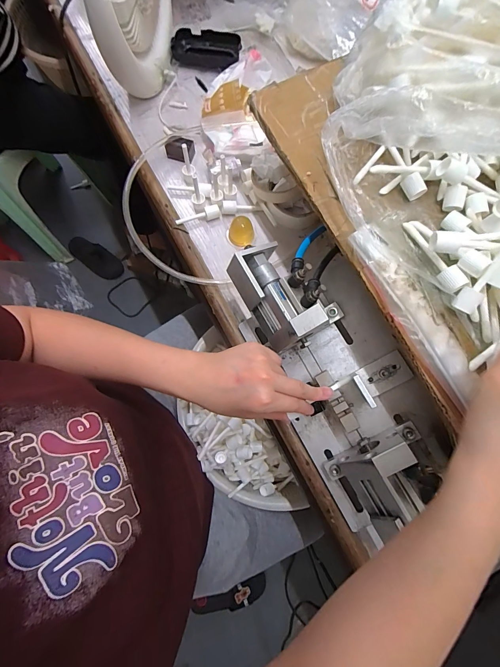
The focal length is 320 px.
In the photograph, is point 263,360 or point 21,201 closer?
point 263,360

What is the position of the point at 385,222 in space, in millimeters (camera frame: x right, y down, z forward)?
(134, -110, 314)

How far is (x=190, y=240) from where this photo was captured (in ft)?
1.498

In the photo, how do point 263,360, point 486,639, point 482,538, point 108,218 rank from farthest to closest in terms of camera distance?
point 108,218, point 486,639, point 263,360, point 482,538

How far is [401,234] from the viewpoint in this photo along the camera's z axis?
0.313 metres

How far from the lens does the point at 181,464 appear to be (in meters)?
0.388

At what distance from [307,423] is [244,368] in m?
0.138

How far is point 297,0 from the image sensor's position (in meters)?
0.487

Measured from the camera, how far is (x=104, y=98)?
50.4 centimetres

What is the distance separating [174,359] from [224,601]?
1.029 metres

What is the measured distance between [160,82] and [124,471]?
56.3cm

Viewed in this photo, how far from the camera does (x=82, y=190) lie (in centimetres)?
129.0

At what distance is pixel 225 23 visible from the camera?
0.564 metres

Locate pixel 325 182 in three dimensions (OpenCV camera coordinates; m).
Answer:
(0.080, -0.160, 0.337)

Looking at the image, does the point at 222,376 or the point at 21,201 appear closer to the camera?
the point at 222,376

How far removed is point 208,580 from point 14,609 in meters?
0.378

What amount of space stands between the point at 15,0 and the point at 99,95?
592mm

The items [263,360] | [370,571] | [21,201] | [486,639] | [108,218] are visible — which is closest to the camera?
[370,571]

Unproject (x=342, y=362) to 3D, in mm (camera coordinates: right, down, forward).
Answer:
(112, 35, 382)

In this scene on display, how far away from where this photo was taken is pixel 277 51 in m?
0.557

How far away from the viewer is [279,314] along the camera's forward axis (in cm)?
34.6

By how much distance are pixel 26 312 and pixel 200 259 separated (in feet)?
0.719

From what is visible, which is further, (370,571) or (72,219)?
(72,219)
